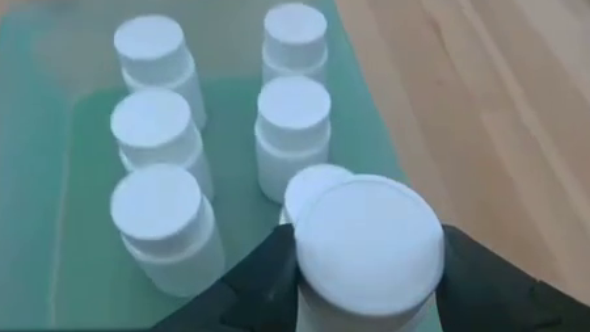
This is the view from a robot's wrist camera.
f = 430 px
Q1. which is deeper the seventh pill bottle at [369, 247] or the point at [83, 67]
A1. the point at [83, 67]

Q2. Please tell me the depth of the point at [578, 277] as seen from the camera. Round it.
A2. 23 cm

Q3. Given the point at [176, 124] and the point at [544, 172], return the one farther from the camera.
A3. the point at [544, 172]

